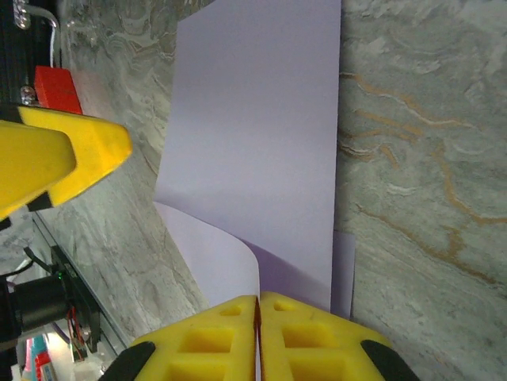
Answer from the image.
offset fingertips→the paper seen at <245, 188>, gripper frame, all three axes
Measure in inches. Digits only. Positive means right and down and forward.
(+0, -1, +2)
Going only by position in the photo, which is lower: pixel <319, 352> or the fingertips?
pixel <319, 352>
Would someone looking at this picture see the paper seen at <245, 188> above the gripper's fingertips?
yes
